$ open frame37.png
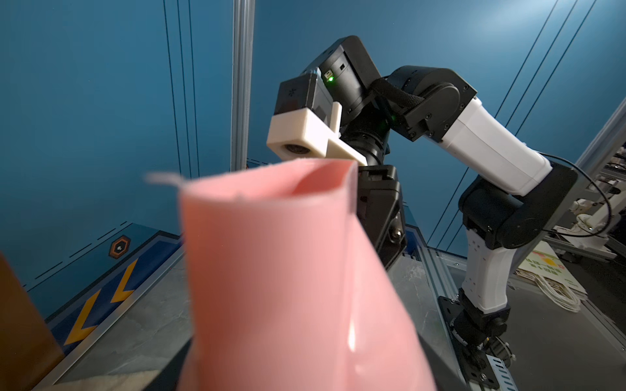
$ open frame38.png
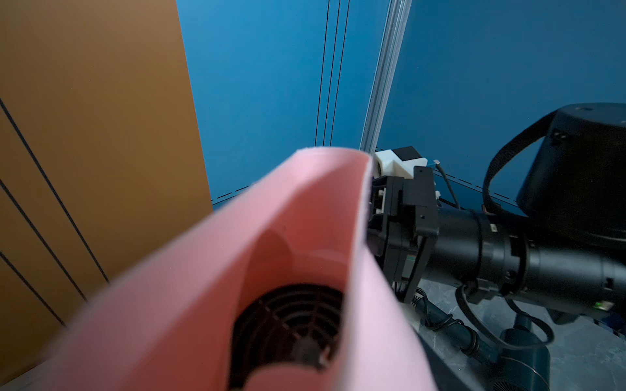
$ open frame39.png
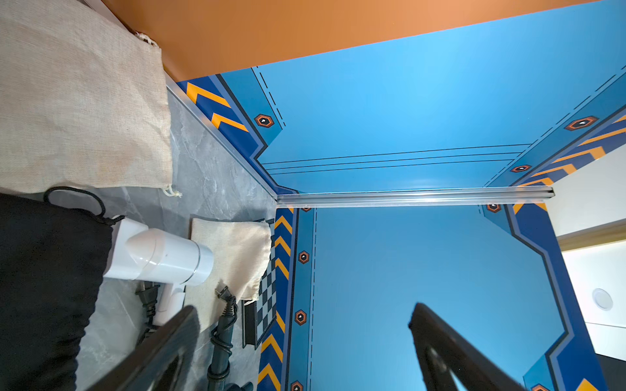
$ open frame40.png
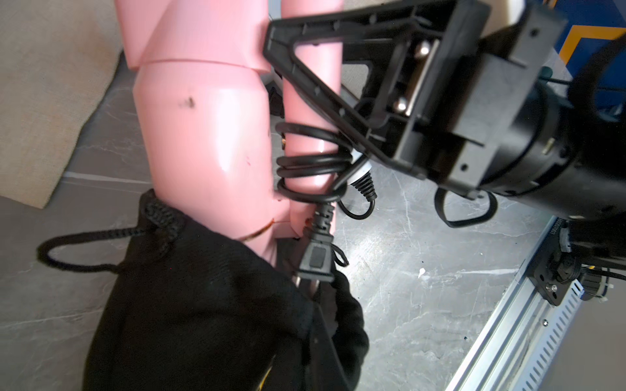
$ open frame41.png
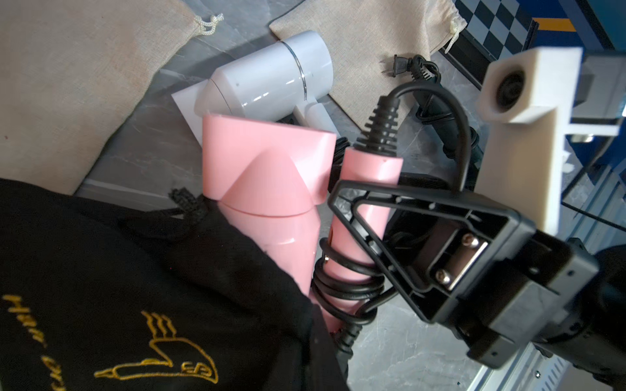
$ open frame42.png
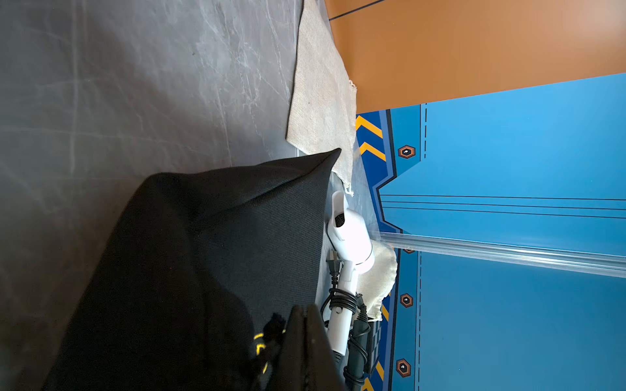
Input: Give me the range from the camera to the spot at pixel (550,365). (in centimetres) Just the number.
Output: 60.0
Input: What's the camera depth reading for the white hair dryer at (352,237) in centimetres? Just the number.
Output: 34.7
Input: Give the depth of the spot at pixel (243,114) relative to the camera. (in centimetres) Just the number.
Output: 20.4
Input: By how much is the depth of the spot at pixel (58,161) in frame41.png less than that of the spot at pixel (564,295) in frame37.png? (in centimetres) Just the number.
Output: 53.5
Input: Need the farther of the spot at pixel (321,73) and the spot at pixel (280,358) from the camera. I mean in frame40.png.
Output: spot at pixel (321,73)
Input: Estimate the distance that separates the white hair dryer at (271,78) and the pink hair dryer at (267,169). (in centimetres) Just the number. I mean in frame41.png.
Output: 13.6
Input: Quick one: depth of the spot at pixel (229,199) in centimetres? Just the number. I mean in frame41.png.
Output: 11.2
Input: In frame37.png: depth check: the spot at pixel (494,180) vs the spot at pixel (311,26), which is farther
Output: spot at pixel (311,26)
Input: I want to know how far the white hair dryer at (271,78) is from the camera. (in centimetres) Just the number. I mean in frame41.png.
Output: 20.9
